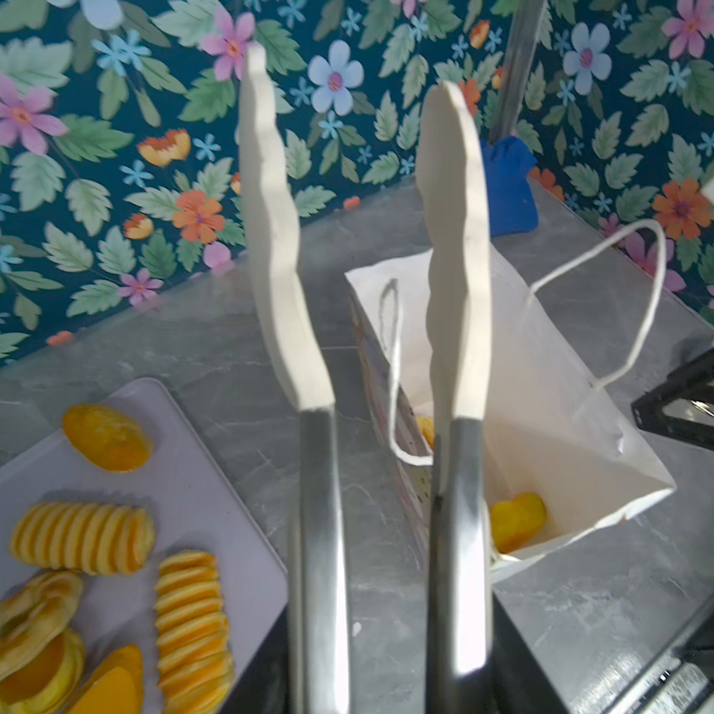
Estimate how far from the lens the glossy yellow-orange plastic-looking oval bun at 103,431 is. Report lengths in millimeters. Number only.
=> 474
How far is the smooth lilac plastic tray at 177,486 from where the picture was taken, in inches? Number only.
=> 19.6
